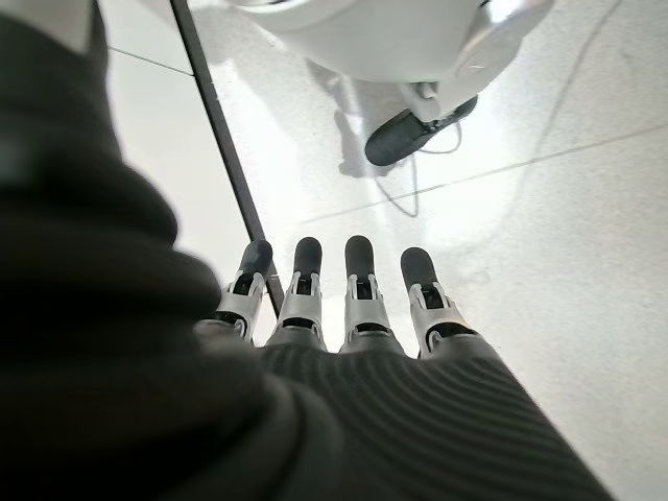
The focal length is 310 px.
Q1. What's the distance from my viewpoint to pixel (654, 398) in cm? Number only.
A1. 56.3

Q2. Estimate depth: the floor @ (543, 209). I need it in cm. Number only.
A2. 53.5

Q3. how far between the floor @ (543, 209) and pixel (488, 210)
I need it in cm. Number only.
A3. 8.4

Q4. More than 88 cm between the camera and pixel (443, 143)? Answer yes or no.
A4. no

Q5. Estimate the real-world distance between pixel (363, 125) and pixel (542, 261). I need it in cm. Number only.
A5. 40.0

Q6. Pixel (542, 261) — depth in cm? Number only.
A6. 55.5

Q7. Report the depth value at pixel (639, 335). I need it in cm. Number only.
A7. 54.5

